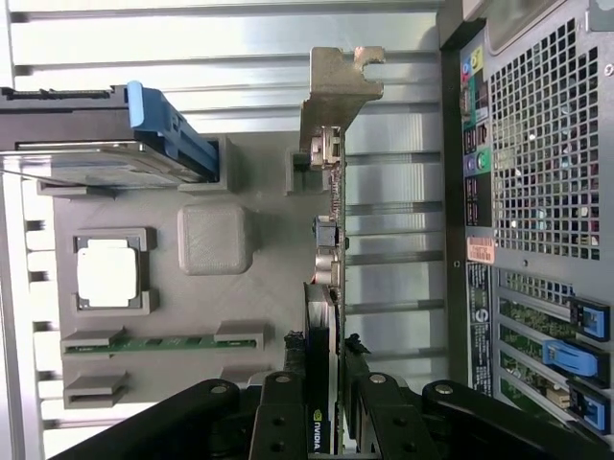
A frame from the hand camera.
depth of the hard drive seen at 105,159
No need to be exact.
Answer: 16 centimeters or so.
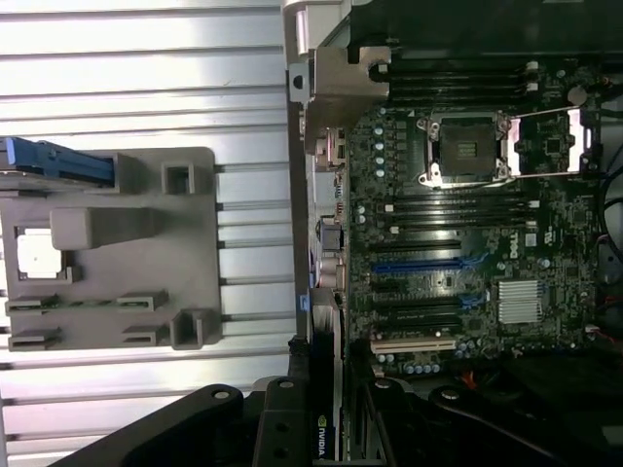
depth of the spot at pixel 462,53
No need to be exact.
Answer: 37 centimeters or so.
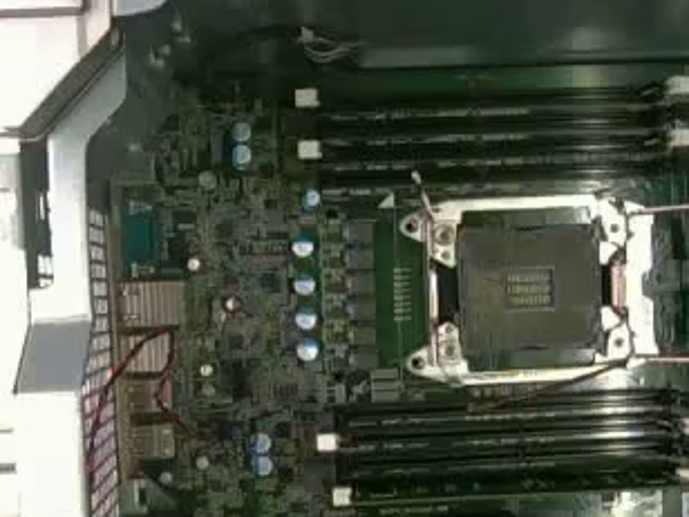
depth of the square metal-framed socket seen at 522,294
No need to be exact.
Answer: 36 centimeters or so.
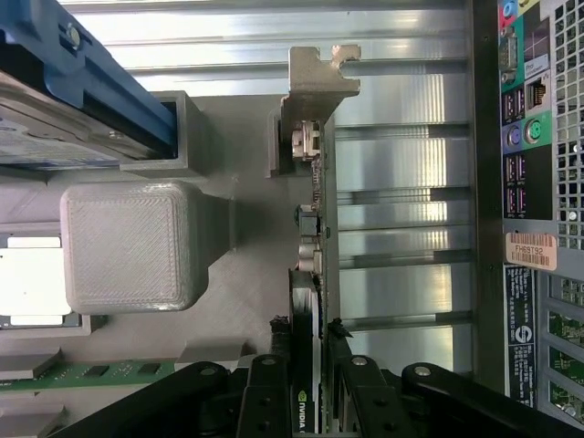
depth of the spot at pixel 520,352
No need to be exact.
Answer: 21 centimeters or so.
